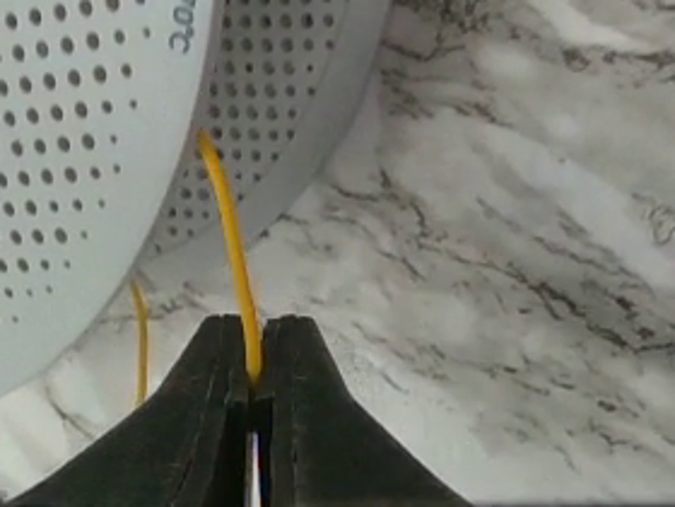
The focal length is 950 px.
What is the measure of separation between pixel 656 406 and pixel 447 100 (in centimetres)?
7.0

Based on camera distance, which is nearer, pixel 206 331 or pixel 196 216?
pixel 206 331

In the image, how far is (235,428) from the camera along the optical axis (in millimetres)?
97

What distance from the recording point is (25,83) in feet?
0.45

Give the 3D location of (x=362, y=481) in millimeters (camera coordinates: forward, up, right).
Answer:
(82, -19, 2)

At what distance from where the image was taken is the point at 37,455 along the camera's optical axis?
0.26m

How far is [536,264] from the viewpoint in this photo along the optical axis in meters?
0.18

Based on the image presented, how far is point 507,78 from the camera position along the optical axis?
0.17 m

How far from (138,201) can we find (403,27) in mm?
70

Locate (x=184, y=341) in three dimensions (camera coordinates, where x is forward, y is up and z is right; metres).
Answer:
(0.226, -0.021, -0.037)

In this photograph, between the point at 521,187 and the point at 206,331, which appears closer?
the point at 206,331

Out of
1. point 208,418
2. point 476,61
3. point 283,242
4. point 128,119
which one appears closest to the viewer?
point 208,418

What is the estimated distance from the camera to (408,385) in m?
0.20

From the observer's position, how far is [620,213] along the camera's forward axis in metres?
0.17

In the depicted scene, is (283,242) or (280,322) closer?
(280,322)

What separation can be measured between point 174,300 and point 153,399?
121 millimetres

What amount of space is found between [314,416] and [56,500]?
30 millimetres

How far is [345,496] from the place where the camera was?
0.259ft

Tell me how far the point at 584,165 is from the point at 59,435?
159mm

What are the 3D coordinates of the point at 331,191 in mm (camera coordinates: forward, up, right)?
(196, 13, -1)

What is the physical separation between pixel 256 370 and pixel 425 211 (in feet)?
0.27

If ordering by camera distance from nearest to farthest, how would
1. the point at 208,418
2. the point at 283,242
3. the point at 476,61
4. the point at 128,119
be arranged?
the point at 208,418 → the point at 128,119 → the point at 476,61 → the point at 283,242

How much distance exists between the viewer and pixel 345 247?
19.9cm
